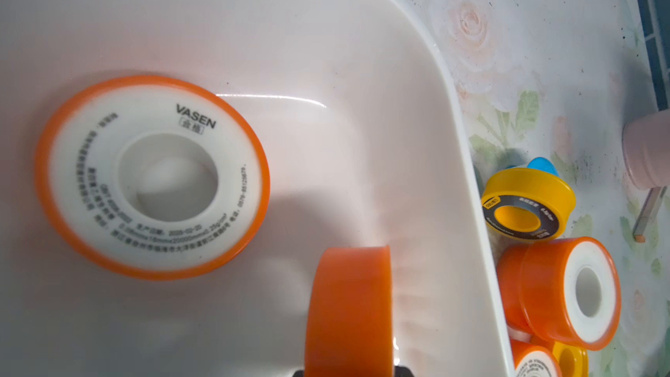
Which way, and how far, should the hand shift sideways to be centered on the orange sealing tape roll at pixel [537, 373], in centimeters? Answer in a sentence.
Seen from the wrist camera, the orange sealing tape roll at pixel [537, 373] is offset from the fingertips by 13.8 cm to the right.
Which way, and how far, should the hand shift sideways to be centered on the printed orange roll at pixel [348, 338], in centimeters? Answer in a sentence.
Seen from the wrist camera, the printed orange roll at pixel [348, 338] is offset from the fingertips by 0.1 cm to the left.
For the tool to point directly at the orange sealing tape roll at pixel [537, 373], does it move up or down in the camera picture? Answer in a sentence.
In the camera picture, the vertical way to aim at the orange sealing tape roll at pixel [537, 373] is down.
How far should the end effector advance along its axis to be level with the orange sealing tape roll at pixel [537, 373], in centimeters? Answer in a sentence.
The fingertips would draw level with the orange sealing tape roll at pixel [537, 373] after a forward move of 6.3 cm.
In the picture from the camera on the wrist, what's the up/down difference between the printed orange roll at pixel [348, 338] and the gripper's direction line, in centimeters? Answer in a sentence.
In the gripper's own frame, the printed orange roll at pixel [348, 338]'s up/down displacement from the approach line is 2.9 cm up.
